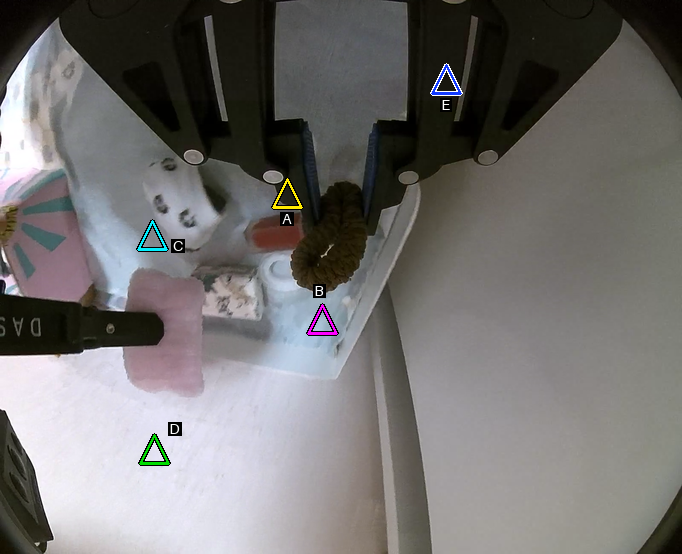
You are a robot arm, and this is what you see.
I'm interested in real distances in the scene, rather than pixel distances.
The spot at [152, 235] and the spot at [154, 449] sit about 0.21 metres from each other.
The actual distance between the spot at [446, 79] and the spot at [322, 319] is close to 0.25 metres.
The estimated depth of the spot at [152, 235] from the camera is 0.20 metres.
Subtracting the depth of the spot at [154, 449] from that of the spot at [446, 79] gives -0.11 metres.
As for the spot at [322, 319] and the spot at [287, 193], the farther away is the spot at [322, 319].
